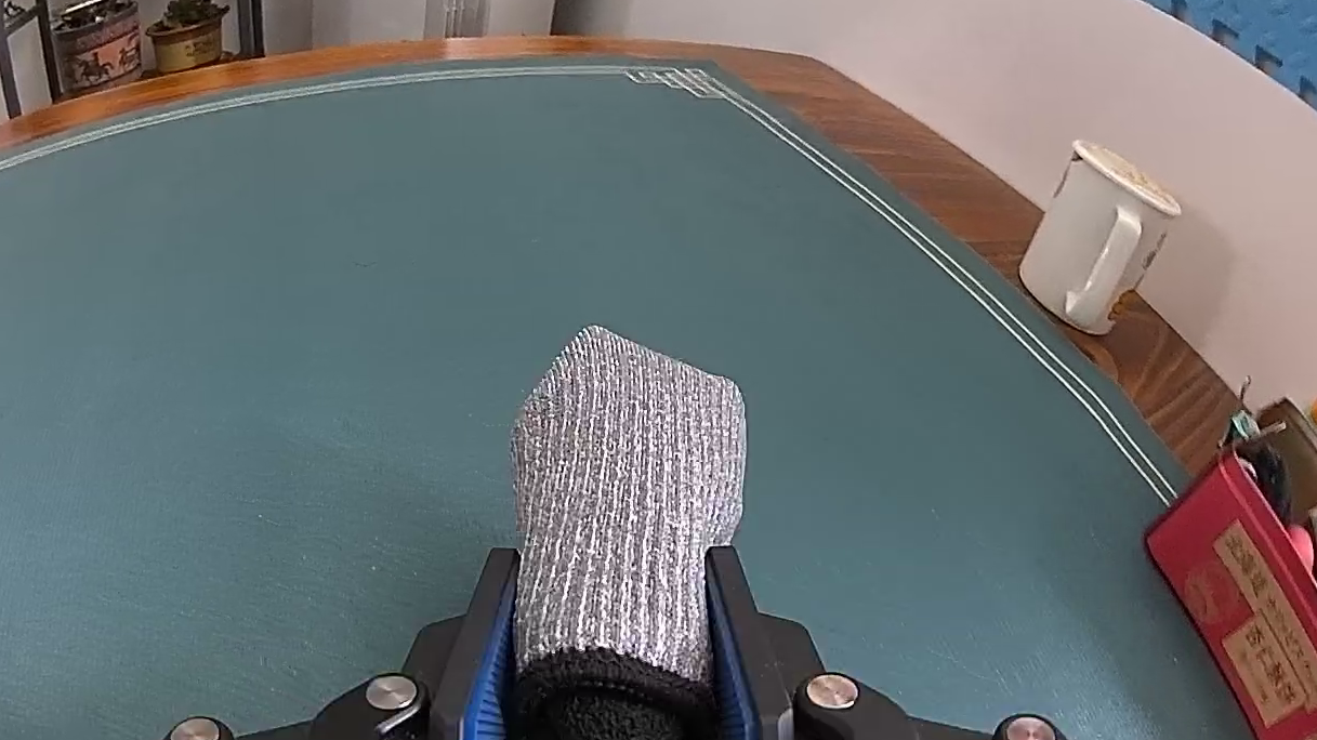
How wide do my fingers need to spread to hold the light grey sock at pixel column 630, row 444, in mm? 39 mm.
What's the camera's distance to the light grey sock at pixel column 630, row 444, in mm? 124 mm.
